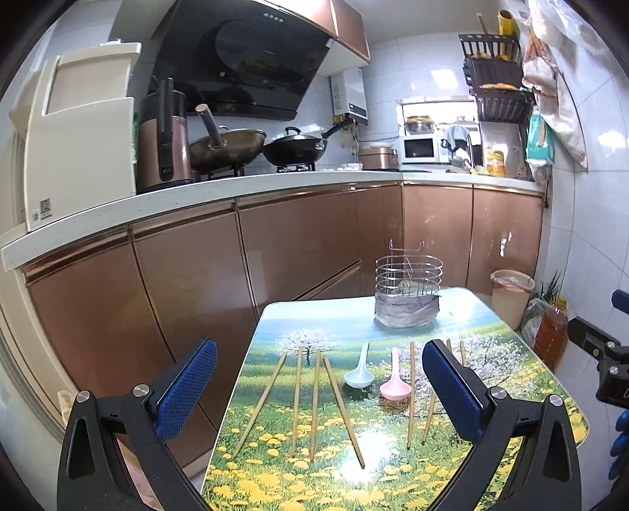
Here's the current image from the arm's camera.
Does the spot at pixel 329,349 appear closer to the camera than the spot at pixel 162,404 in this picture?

nope

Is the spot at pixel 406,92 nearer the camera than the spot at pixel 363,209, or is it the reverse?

When the spot at pixel 406,92 and the spot at pixel 363,209 are compared by distance to the camera, the closer is the spot at pixel 363,209.

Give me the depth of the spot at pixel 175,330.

Seen from the camera, the spot at pixel 175,330 lies at a depth of 45.5 centimeters.

